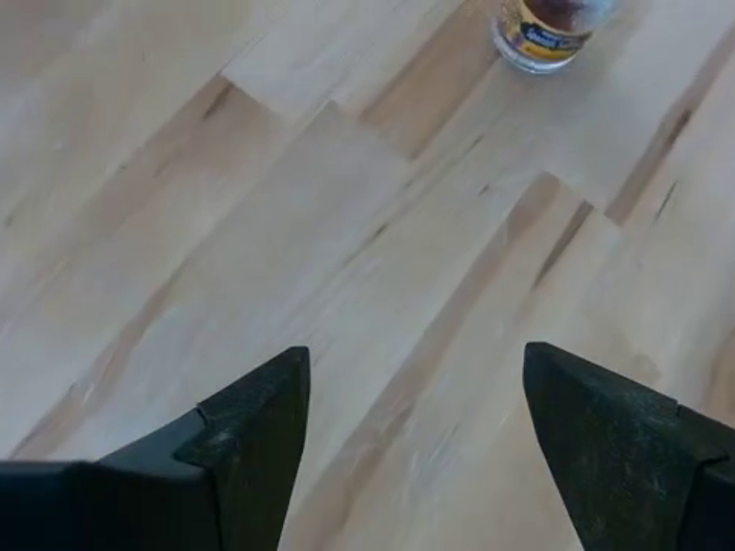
Q1. Which is nearer to us in this shot, the surface at 720,146 or the surface at 620,485?
A1. surface at 620,485

Q2. What's the depth to the surface at 329,147? In millimeters, please.
A2. 202

Q3. How far does the camera sit from the surface at 224,507? In millimeters, please.
A3. 61

Q4. What's the z-distance of the surface at 132,175 from the camera? In millimeters, please.
A4. 189

Q5. Could you estimate how far the surface at 48,97 is from the camera? In millimeters, please.
A5. 192

Q6. Compute the depth of the surface at 562,314 in camera coordinates. In millimeters, please.
A6. 199

